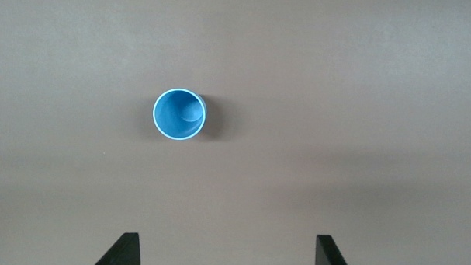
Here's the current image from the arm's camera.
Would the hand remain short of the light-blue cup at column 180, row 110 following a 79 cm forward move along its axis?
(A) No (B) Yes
A
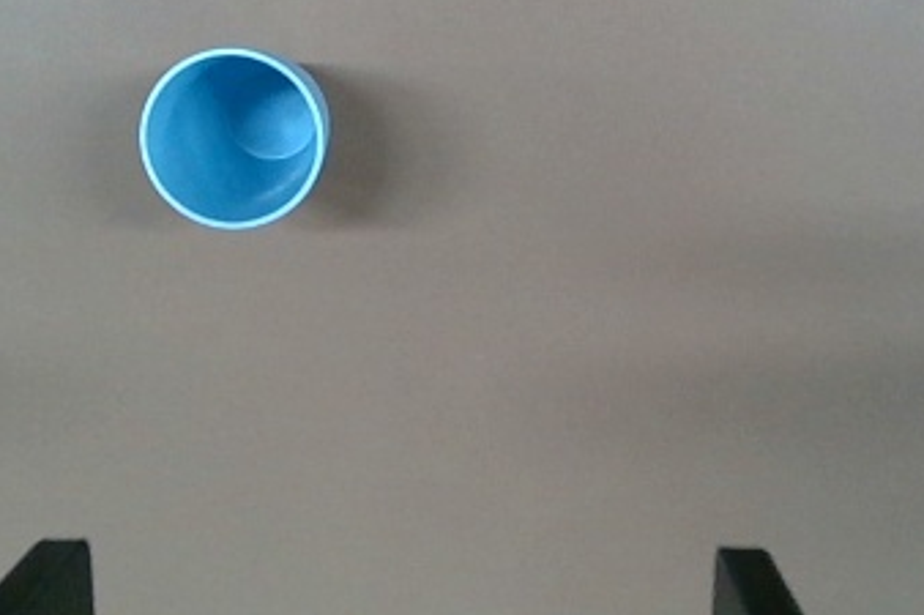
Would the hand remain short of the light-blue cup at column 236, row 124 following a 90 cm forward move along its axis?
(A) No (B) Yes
A
